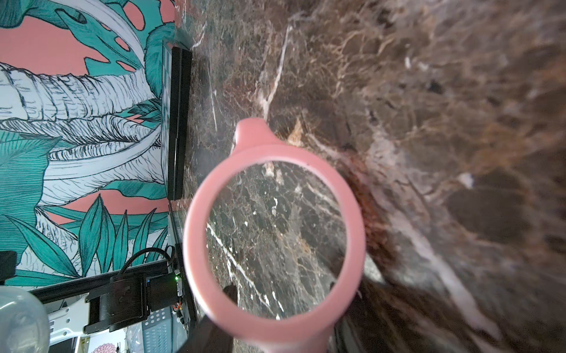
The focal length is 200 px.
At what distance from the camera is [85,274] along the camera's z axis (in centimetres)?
63.6

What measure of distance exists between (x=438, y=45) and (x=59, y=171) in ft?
2.40

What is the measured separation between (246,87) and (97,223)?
27.07 inches

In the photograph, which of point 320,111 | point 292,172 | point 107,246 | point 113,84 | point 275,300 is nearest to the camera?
point 320,111

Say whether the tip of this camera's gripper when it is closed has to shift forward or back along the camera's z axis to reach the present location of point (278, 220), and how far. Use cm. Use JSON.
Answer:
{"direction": "forward", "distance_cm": 3.9}

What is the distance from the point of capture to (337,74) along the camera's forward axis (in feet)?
0.30

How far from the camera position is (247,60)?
0.16 m

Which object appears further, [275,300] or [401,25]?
[275,300]

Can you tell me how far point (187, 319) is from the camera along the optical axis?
0.40 m

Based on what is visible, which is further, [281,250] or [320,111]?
[281,250]

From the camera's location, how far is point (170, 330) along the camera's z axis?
677 mm

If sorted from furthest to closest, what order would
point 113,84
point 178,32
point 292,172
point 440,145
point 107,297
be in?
1. point 113,84
2. point 178,32
3. point 107,297
4. point 292,172
5. point 440,145

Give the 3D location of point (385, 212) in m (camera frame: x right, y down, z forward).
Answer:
(0.040, 0.011, 0.075)

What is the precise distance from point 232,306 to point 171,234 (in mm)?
668

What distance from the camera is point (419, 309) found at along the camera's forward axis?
6.7 centimetres

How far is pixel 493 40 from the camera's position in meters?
0.05

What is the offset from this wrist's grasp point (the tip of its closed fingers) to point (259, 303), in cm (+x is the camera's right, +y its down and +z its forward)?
(-1.7, 4.2, 6.7)

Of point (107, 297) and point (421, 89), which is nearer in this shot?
point (421, 89)

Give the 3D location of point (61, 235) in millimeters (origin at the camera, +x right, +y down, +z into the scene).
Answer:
(-611, 139, 552)

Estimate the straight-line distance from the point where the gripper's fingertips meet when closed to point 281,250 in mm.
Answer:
38

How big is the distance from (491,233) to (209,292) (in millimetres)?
83

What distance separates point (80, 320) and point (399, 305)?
51.2 cm

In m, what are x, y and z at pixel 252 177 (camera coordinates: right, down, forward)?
(-0.023, -0.003, 0.165)

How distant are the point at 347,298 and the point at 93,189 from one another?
0.72m

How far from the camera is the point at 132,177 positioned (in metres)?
0.58

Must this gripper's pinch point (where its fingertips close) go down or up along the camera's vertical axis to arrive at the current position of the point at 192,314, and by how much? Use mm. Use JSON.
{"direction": "down", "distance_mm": 193}

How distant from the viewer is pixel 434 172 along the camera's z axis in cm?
6.2
